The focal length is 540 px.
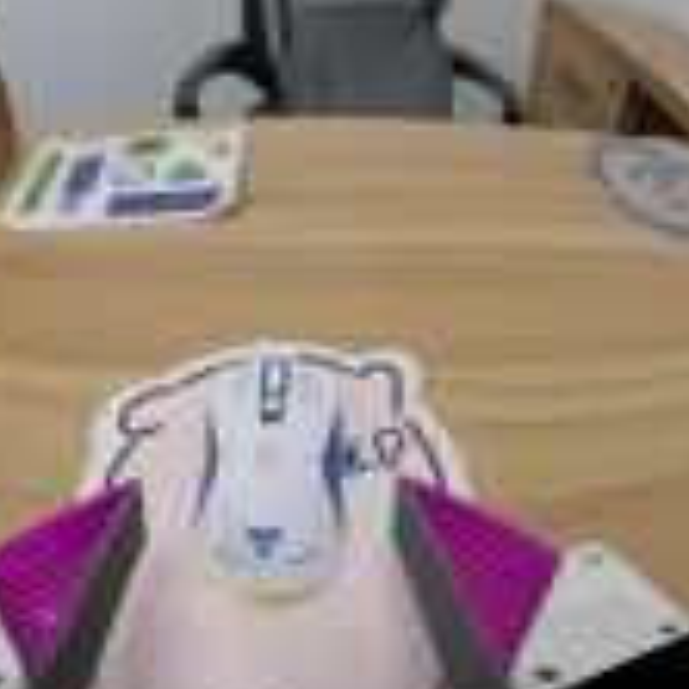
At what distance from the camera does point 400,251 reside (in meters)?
0.375

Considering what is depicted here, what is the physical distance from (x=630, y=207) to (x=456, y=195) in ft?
0.559

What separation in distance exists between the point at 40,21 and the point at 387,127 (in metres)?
1.387

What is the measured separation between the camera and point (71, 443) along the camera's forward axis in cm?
26.0

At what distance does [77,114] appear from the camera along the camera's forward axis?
1469 millimetres

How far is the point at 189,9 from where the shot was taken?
1276mm

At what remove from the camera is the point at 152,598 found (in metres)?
0.206

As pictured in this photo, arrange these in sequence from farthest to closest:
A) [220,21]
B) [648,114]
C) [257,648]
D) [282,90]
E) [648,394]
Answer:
1. [220,21]
2. [282,90]
3. [648,114]
4. [648,394]
5. [257,648]

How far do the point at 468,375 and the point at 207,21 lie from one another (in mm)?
1435

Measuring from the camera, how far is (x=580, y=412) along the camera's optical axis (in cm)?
29.4

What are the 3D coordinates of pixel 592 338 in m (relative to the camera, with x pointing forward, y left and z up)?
(0.331, -0.164, 0.000)

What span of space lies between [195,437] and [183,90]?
0.780 meters

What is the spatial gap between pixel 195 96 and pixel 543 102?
2.653 ft

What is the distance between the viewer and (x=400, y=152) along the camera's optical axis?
1.525 ft

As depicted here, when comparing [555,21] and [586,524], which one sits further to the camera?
[555,21]

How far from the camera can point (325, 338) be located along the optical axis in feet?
1.053

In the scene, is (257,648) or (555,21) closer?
(257,648)

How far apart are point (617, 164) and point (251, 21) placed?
82.2 cm

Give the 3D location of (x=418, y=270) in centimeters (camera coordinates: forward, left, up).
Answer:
(36.4, -5.1, 4.9)

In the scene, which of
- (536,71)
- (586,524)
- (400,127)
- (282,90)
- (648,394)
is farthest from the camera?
(536,71)

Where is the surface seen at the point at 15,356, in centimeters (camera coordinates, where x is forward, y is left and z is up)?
(29.4, 20.2, -1.3)

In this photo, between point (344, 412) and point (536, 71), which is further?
point (536, 71)

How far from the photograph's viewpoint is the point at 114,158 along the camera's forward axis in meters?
0.439
